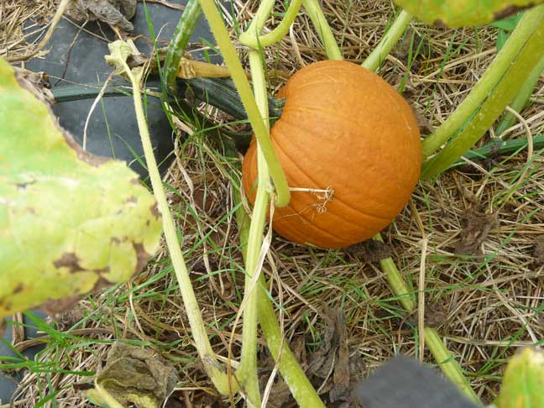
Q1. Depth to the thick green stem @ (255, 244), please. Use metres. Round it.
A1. 1.0 meters

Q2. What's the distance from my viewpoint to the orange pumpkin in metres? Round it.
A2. 1.1 meters

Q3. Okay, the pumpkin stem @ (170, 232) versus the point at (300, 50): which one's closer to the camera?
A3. the pumpkin stem @ (170, 232)

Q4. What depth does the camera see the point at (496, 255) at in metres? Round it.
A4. 1.2 meters

